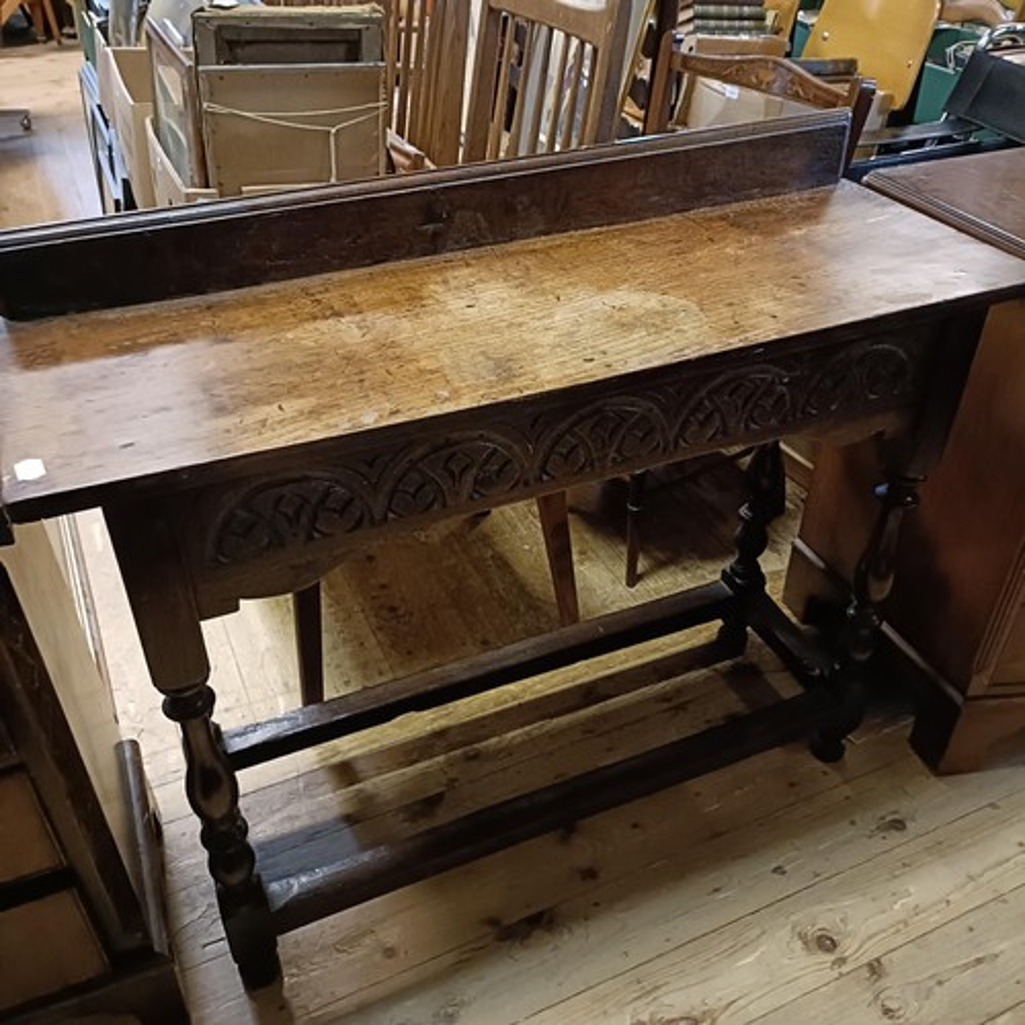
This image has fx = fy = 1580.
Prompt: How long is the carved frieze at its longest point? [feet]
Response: ~2.8 feet

